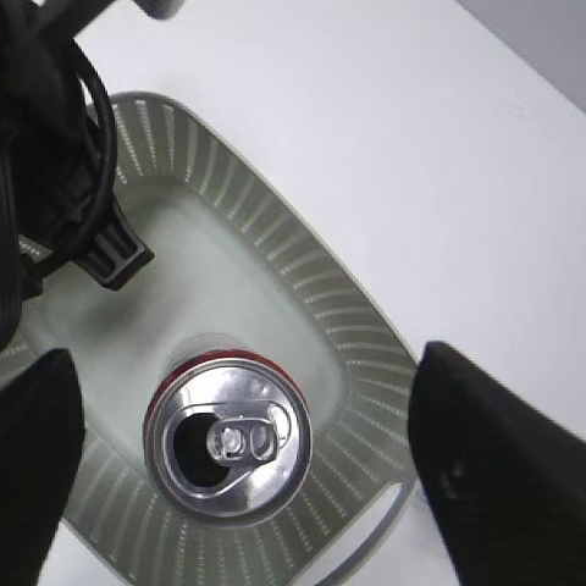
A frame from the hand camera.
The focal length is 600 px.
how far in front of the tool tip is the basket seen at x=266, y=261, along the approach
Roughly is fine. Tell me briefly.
Still 0.23 m.
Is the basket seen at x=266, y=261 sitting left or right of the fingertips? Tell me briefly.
Right, that's it.
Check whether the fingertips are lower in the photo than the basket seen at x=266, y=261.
Yes.
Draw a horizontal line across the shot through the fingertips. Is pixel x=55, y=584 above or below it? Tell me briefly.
Pixel x=55, y=584 appears below the fingertips in the shot.
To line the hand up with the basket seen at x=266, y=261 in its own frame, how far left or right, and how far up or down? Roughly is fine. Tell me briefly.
Shift 0.01 m right and 0.07 m down.
